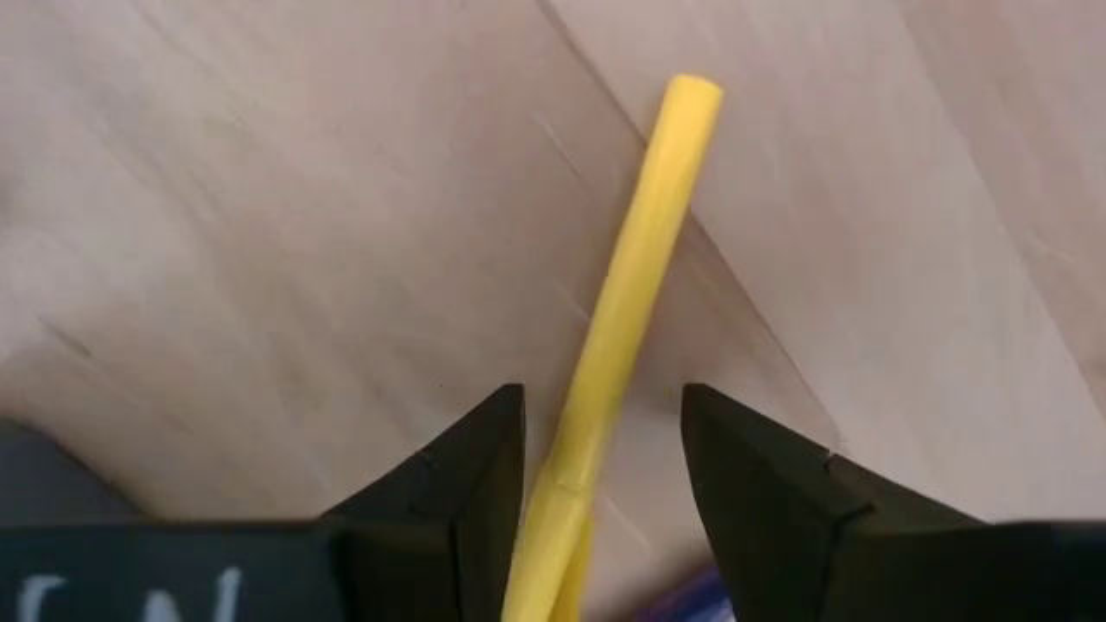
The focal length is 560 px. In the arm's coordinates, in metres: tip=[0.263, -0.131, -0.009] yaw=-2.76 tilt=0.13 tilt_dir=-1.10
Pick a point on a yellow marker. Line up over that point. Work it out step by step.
Yellow marker: pixel (626, 284)
Where the gripper would land: (609, 414)
Gap right in the image ≈ 0.002 m
Gap up in the image ≈ 0.026 m
Image right, in the arm's axes = (cos(yaw), sin(yaw)) = (cos(-2.76), sin(-2.76)) = (-0.928, -0.372)
Image up, in the arm's axes = (-sin(yaw), cos(yaw)) = (0.372, -0.928)
Move = gap right × image right + gap up × image up = 0.002 × (-0.928, -0.372) + 0.026 × (0.372, -0.928) = (0.008, -0.025) m
New position = tip + move = (0.263, -0.131) + (0.008, -0.025) = (0.271, -0.156) m
Length of the move = √(0.008² + (-0.025)²) = 0.026 m
Lined up before the move (within 0.02 m)? 0.026 ≥ 0.02, so no
